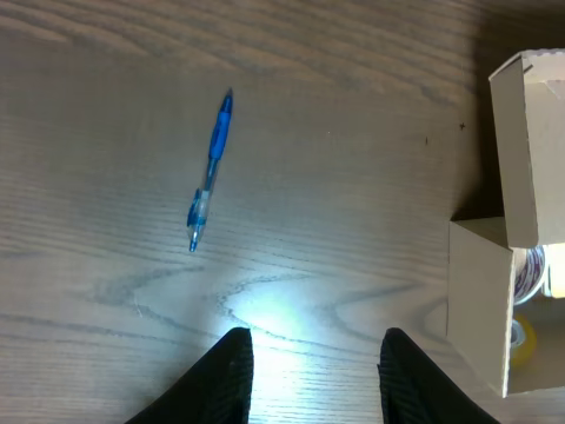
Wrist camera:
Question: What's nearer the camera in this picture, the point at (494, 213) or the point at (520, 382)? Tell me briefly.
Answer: Should be the point at (520, 382).

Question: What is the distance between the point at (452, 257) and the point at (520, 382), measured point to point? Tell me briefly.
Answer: approx 12.5 centimetres

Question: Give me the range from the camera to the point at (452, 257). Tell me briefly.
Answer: It's roughly 37.5 centimetres from the lens.

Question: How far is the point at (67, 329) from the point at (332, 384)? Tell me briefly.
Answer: My estimate is 26.8 centimetres.

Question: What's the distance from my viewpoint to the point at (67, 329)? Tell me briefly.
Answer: Somewhere near 37.3 centimetres.

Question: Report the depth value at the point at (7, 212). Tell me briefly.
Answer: 34.6 centimetres from the camera.

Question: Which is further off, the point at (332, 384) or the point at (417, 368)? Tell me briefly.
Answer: The point at (332, 384) is more distant.

